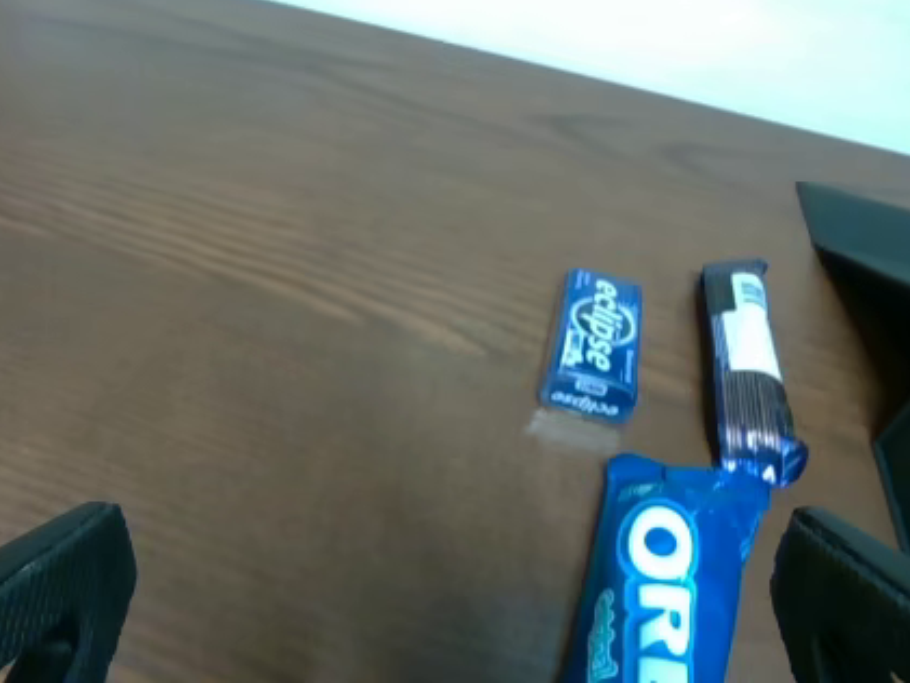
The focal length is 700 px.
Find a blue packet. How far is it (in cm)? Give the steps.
Position in the image: (651, 636)
Edge pixels: (588, 563), (738, 596)
Span in pixels = √((738 - 588)² + (596 - 563)²) = 154 px
Physical span ≈ 4.7 cm
Depth = focal length × physical span / span in pixels = 700 × 4.7 / 154 = 21.4 cm
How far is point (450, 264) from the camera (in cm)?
37.2
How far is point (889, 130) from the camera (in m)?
0.601
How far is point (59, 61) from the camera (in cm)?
47.1
